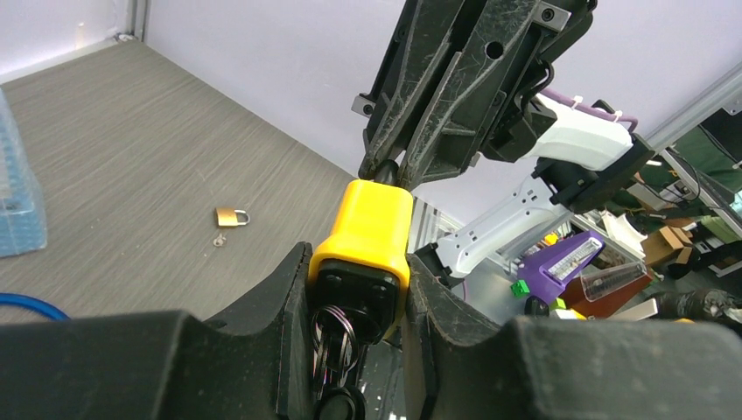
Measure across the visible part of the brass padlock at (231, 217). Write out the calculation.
Real size: about 5.8 cm
Opposite edges: (215, 217), (249, 217)
Size in the image = 249 - 215 = 34 px
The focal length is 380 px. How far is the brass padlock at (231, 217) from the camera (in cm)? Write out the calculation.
Distance from the camera = focal length * real size / size in the image = 380 * 5.8 / 34 = 64.8 cm
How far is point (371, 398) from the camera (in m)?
0.568
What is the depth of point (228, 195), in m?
0.676
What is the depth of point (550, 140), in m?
0.387
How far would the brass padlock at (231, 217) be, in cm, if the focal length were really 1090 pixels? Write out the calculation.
Distance from the camera = focal length * real size / size in the image = 1090 * 5.8 / 34 = 185.9 cm
